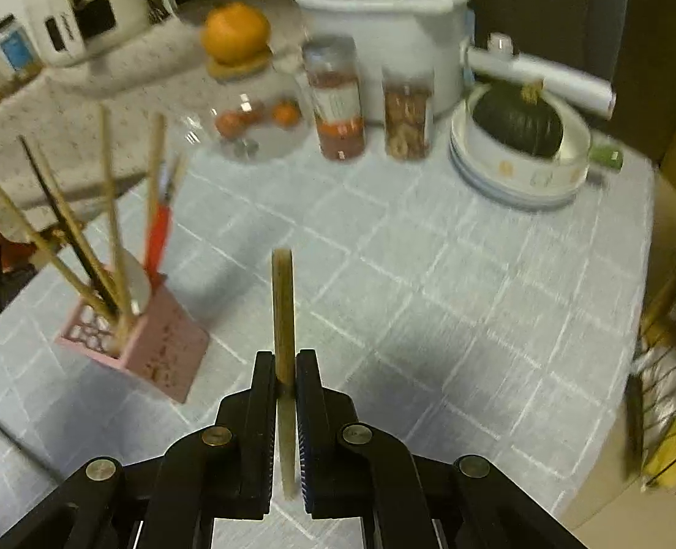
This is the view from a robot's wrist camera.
1. From the camera's viewpoint, is the white pot at (384,7) closer in than the wooden chopstick at (283,307)? Reply YES or NO.
NO.
2. Compute the depth difference, pixel (82,193) minus pixel (531,202). (Unit: centimetres)
Pixel (82,193) sits 26.6 centimeters further back.
3. How far away does the green squash at (517,130) sit from the point where this was shot (centimetres)?
It's about 32.2 centimeters away.
4. From where this photo was taken, how far away is pixel (544,272) (centimetres)?
It's about 33.5 centimeters away.
5. Find the distance between pixel (131,515) and the camera. (Unit: centimetres)
About 6.0 centimeters.
6. Give me the depth of pixel (515,262). (Unit: centimetres)
Around 34.5 centimeters.
7. Roughly how far is the wooden chopstick at (283,307) from the white pot at (384,7) in the actual scene (centimetres)?
Around 37.2 centimeters.
